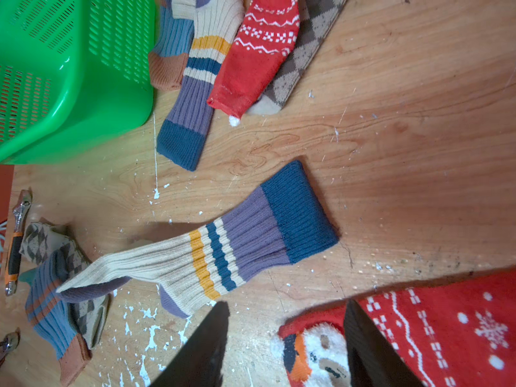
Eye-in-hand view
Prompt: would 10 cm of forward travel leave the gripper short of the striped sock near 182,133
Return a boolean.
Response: true

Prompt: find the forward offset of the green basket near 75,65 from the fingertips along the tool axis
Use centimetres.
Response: 16.0 cm

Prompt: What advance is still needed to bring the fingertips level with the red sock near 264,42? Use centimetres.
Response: 18.4 cm

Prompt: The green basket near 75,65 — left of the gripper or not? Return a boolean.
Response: true

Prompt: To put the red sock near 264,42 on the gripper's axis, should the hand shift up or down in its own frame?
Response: up

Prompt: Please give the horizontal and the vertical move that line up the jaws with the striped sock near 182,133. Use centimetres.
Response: left 12.9 cm, up 2.7 cm

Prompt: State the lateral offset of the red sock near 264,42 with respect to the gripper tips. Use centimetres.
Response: left 2.4 cm

